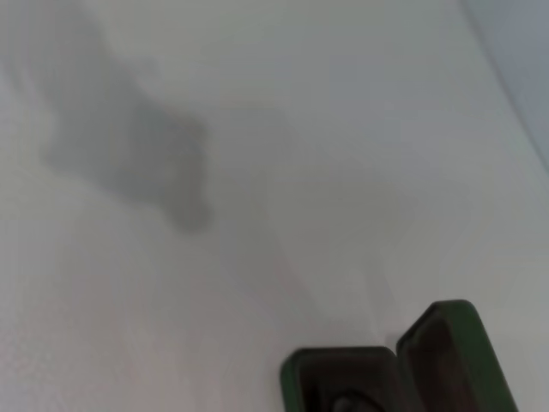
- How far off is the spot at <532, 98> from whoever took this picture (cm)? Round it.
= 39
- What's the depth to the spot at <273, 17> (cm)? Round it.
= 34
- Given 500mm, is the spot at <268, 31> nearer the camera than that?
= Yep
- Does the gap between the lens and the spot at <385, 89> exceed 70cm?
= Nope
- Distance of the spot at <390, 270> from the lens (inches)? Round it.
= 11
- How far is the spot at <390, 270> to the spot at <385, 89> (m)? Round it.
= 0.13
